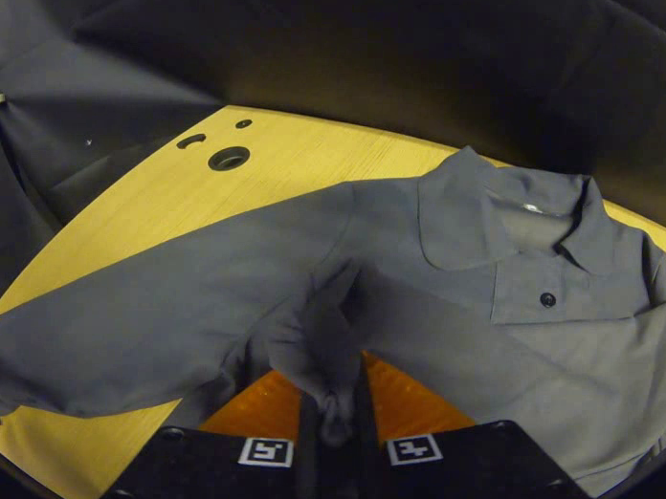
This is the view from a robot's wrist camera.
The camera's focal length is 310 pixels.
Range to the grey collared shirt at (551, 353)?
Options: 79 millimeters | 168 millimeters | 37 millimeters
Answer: 168 millimeters
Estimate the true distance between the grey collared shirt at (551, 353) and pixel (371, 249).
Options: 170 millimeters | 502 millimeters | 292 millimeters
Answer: 170 millimeters
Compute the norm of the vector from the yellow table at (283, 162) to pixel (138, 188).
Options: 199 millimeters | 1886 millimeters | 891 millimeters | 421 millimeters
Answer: 199 millimeters
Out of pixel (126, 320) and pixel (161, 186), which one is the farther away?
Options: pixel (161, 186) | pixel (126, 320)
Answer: pixel (161, 186)
